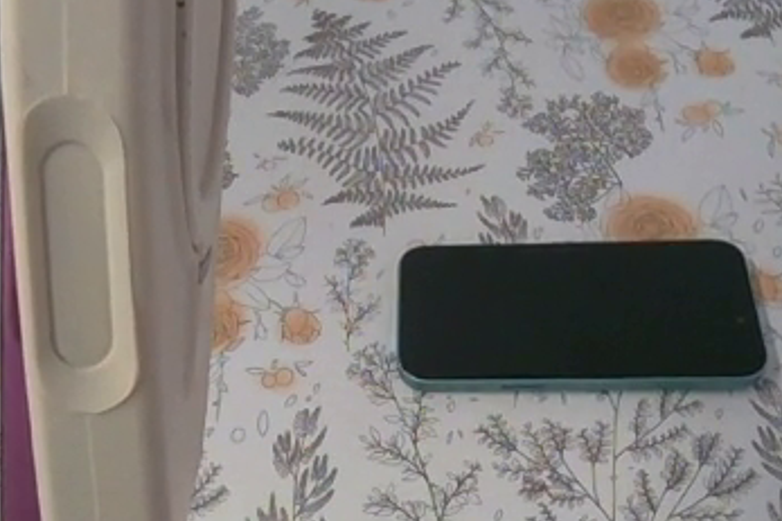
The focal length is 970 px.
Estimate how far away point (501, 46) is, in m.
0.50
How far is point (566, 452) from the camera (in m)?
0.38
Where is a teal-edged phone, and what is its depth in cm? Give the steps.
Position in the image: (526, 314)
Edges: (397, 318), (757, 312)
Size in pixels = sqrt((757 - 397)**2 + (318 - 312)**2) = 360 px
Physical size ~ 14.7 cm
Depth = focal length * physical size / size in pixels = 970 * 14.7 / 360 = 39.6 cm
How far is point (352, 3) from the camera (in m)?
0.53
